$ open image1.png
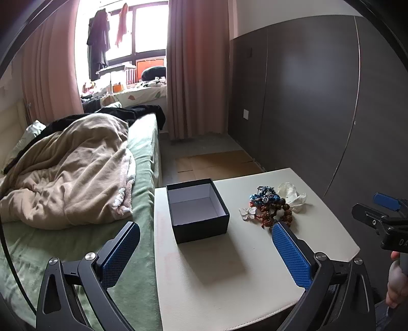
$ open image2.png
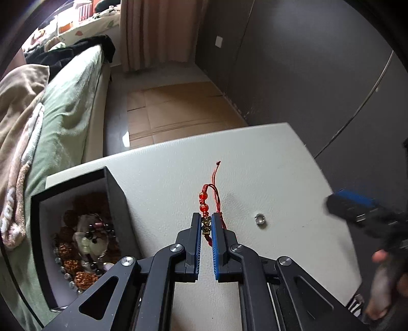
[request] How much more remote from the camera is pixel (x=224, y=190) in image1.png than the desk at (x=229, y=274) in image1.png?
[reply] 180 millimeters
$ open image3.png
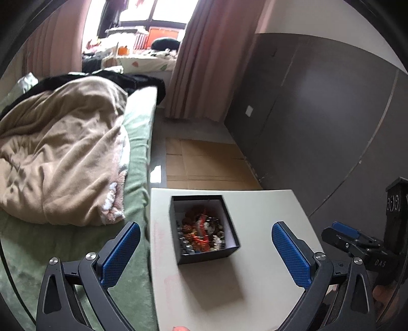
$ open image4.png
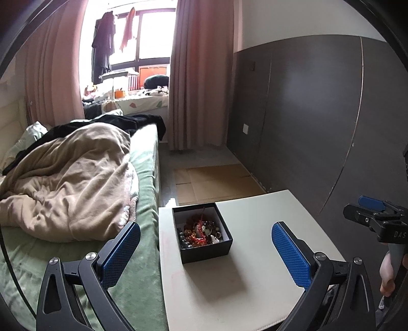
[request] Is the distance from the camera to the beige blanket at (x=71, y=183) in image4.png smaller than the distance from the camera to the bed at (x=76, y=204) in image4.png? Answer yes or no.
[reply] No
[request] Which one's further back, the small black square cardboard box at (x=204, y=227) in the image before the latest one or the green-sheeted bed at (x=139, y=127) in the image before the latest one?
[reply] The green-sheeted bed
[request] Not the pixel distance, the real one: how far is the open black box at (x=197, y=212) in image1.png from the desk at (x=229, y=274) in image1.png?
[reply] 158 millimeters
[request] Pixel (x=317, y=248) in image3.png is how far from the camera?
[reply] 324 millimeters
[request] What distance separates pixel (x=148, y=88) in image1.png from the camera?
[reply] 1395 millimeters
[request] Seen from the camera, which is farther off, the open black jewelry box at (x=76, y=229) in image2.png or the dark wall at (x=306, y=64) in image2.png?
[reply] The dark wall
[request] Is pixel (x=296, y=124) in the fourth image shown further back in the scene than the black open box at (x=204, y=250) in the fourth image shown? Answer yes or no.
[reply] Yes
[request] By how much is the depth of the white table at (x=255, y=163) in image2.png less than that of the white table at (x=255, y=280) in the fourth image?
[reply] 45 millimeters
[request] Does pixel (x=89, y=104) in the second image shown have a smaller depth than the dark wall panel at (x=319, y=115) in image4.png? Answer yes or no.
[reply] Yes
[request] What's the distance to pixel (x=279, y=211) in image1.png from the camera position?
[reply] 315 millimeters
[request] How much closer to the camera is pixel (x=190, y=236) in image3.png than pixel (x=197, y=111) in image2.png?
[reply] 645 millimeters
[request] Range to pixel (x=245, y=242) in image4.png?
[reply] 339 millimeters
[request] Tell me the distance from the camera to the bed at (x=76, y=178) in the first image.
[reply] 351 millimeters
